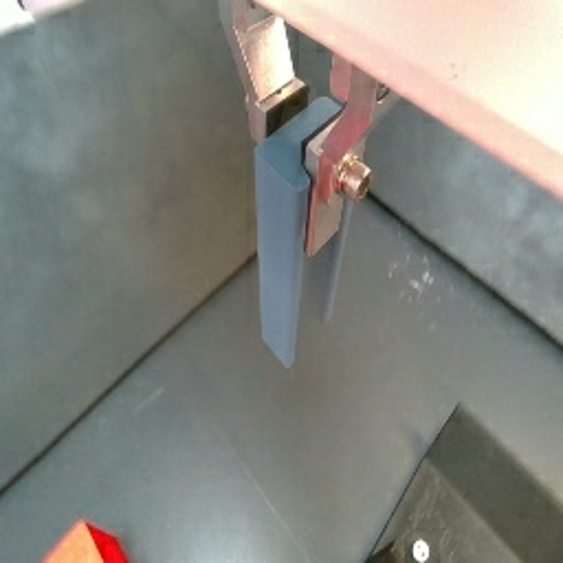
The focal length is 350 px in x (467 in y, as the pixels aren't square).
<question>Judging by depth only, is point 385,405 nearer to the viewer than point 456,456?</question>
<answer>No</answer>
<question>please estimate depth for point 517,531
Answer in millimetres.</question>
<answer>229 mm</answer>
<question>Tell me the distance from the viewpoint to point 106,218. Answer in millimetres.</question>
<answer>282 mm</answer>
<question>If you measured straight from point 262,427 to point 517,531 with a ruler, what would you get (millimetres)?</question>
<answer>184 mm</answer>
